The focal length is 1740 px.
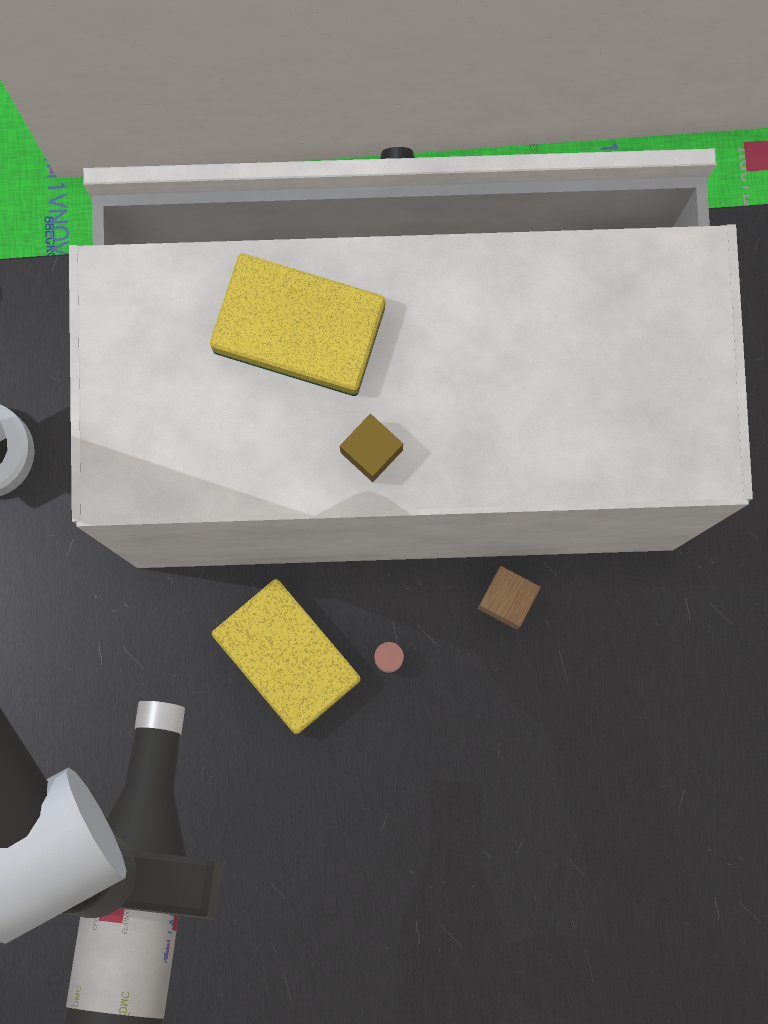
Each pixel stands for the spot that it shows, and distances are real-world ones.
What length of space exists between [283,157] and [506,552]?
105.0cm

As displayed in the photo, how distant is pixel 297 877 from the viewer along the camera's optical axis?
1455 millimetres

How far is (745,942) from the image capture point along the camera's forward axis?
4.757 feet

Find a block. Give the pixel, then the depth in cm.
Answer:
[509, 597], 144.7 cm

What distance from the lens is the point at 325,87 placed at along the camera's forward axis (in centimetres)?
210.3

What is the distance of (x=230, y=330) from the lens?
117.6 cm

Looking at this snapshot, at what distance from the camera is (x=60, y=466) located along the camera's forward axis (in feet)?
4.913

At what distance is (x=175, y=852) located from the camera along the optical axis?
3.530 feet

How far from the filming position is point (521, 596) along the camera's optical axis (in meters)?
1.447

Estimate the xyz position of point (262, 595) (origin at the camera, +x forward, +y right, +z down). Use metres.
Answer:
(1.444, -0.101, 0.069)

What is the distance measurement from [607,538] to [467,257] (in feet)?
0.937

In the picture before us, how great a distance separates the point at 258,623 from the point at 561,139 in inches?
45.16

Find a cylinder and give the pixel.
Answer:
[388,657]

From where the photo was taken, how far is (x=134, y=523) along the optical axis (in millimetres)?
1185

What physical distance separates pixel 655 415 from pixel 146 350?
0.354m

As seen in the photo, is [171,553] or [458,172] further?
[171,553]

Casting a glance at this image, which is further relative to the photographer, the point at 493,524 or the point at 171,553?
the point at 171,553

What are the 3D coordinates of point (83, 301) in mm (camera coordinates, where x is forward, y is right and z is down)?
(1204, -208, -146)

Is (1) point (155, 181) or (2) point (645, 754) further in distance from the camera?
(2) point (645, 754)
